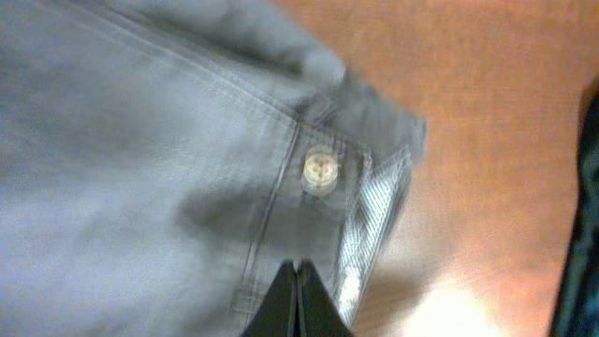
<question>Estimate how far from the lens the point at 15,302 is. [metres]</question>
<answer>0.142</answer>
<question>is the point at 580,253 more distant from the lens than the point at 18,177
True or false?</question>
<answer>True</answer>
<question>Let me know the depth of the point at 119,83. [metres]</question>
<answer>0.149</answer>
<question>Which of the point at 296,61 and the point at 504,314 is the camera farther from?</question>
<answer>point at 504,314</answer>
